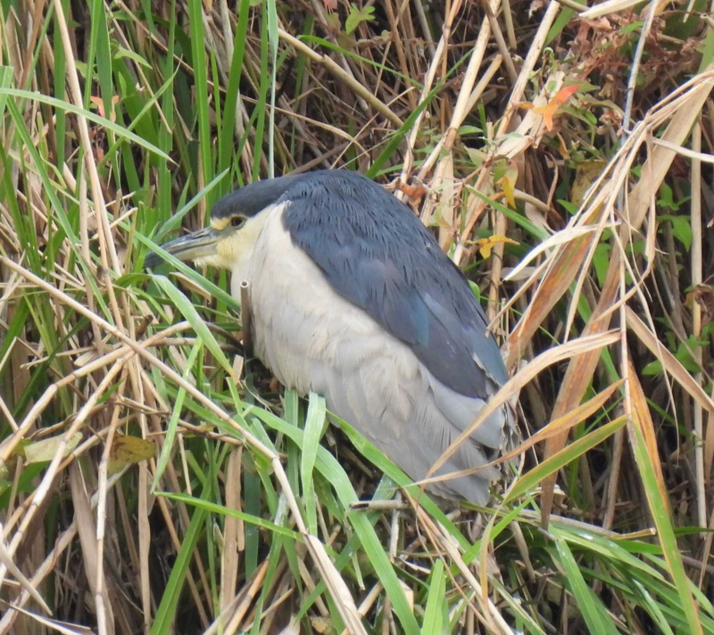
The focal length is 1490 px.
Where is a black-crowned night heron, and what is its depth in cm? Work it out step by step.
Pixel: (364, 318)
Edge pixels: (244, 187), (498, 475)
Size in pixels = √((498 - 244)² + (475 - 187)²) = 384 px
Physical size ≈ 37.0 cm
Distance from the camera = focal length × physical size / size in pixels = 1490 × 37.0 / 384 = 143.6 cm
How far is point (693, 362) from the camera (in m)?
1.526
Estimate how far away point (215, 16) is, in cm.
165.9
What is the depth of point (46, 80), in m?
1.484
